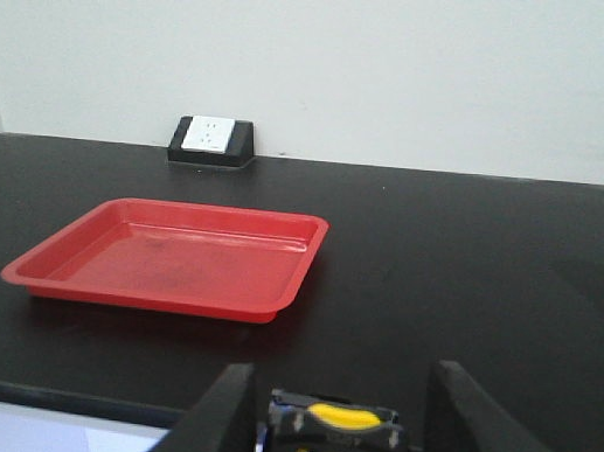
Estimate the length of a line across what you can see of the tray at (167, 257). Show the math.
Physical size ≈ 33.6 cm
Endpoints: (37, 245), (308, 271)
Size in pixels = √((308 − 37)² + (271 − 245)²) = 272 px
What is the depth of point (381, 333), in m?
0.623
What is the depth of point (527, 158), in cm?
109.9
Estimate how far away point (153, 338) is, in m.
0.604
